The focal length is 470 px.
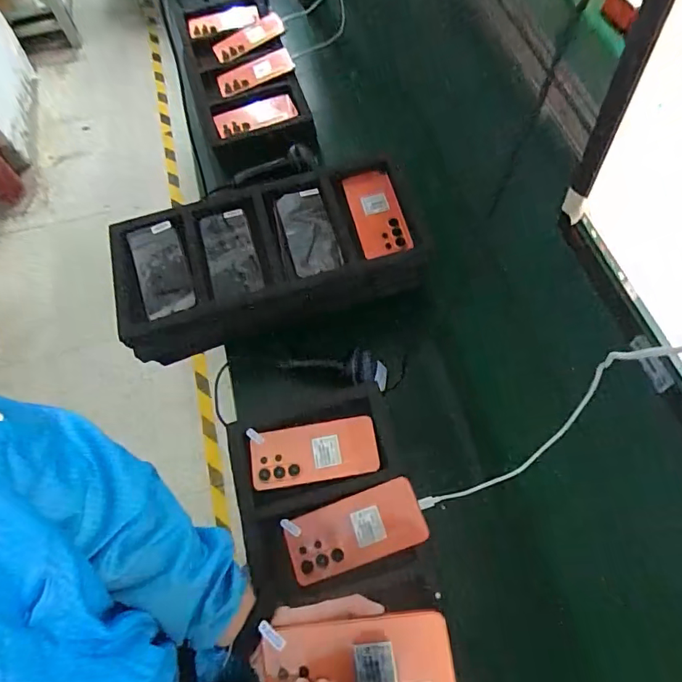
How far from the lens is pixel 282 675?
437 mm

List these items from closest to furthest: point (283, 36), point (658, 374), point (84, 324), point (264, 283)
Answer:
point (658, 374) → point (264, 283) → point (283, 36) → point (84, 324)

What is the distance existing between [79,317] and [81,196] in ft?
1.784

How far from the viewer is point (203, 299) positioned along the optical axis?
0.702 m

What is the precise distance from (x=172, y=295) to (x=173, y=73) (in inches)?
75.32

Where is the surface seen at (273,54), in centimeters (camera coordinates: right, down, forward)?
(-14.9, -63.4, 104.4)

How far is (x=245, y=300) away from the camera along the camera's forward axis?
695 millimetres

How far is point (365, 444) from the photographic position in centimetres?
63.5

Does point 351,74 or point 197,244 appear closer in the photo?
point 197,244

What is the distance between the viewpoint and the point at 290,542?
588 mm

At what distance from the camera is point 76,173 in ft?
6.183

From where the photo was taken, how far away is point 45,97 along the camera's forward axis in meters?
2.014

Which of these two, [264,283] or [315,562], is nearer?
[315,562]

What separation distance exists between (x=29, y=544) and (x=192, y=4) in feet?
4.973

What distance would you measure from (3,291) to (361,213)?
1463 millimetres

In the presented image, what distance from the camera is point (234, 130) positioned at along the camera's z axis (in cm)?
101.1

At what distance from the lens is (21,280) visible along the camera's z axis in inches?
64.81

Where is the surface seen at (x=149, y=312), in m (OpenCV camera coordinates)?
(-0.276, -0.041, 0.680)

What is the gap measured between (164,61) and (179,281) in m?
1.992

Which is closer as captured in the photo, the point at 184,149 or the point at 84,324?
the point at 84,324

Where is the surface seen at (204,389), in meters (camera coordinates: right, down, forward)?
(-0.441, 0.156, 1.522)

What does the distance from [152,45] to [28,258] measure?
1.218 meters

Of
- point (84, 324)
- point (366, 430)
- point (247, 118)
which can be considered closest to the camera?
point (366, 430)
